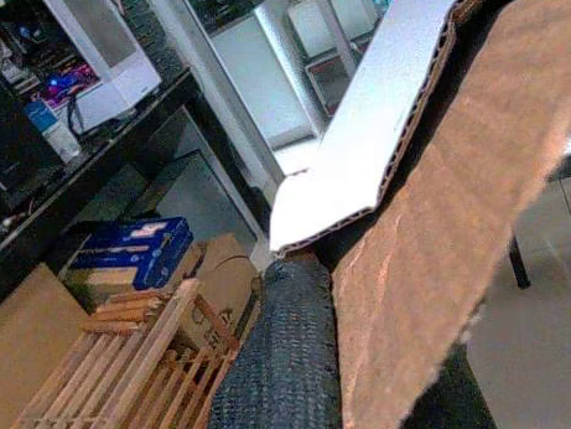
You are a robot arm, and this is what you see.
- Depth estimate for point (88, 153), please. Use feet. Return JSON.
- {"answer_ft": 4.0}
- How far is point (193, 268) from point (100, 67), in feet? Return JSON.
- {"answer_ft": 1.8}
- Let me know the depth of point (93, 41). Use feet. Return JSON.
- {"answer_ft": 4.2}
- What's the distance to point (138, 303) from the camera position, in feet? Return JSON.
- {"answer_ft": 3.1}
